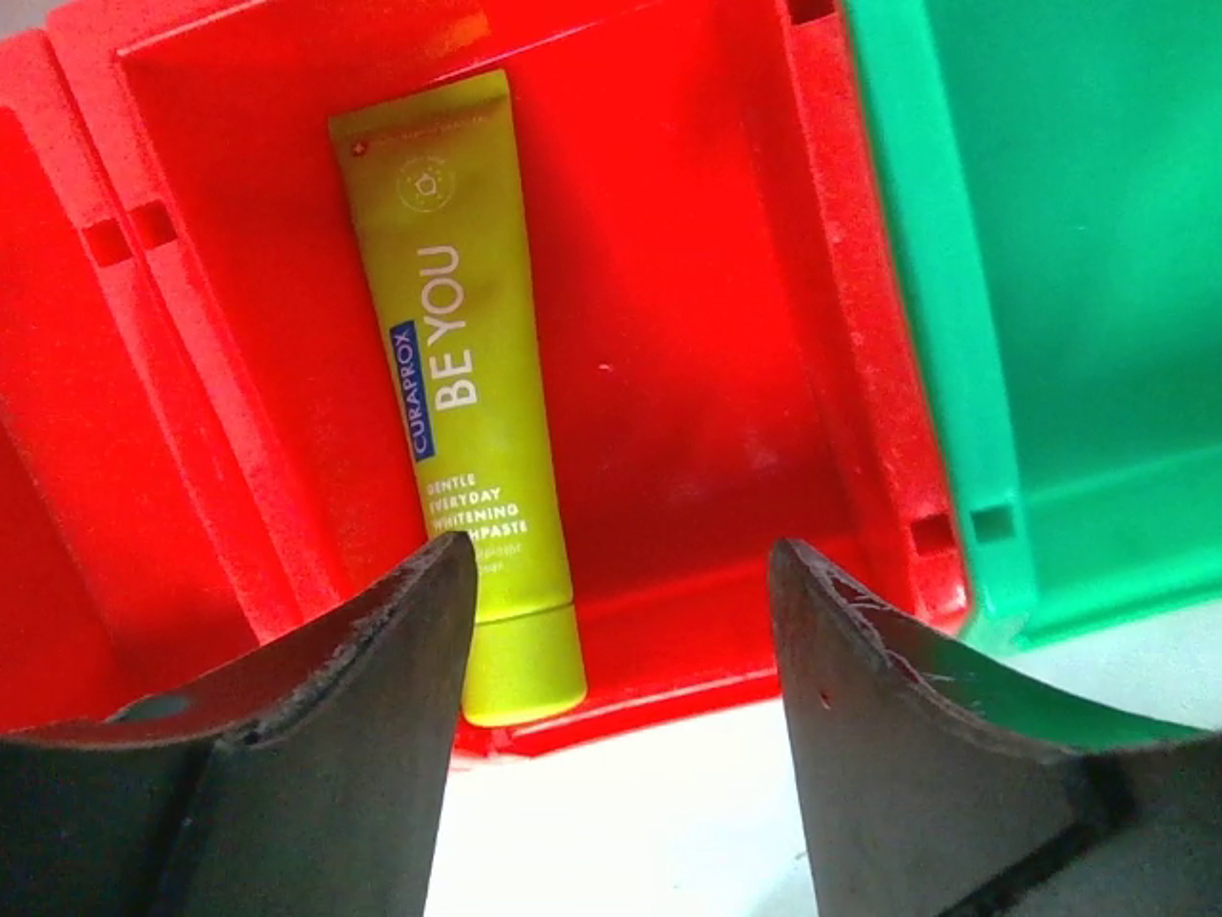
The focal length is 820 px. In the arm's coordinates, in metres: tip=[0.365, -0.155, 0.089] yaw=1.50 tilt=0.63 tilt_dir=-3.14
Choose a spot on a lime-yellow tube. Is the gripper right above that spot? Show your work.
Lime-yellow tube: pixel (426, 151)
Going straight down, the gripper lands at: (636, 460)
Error right in the picture ≈ -0.049 m
Error up in the picture ≈ 0.078 m
Picture right, in the arm's axes = (cos(yaw), sin(yaw)) = (cos(1.50), sin(1.50)) = (0.071, 0.997)
Picture up, in the arm's axes = (-sin(yaw), cos(yaw)) = (-0.997, 0.071)
Move = error right × picture right + error up × picture up = -0.049 × (0.071, 0.997) + 0.078 × (-0.997, 0.071) = (-0.081, -0.043) m
Goal = tip + move = (0.365, -0.155) + (-0.081, -0.043) = (0.284, -0.198) m
Distance to move = √((-0.081)² + (-0.043)²) = 0.092 m
Lined up (within 0.02 m)? 0.092 ≥ 0.02, so no
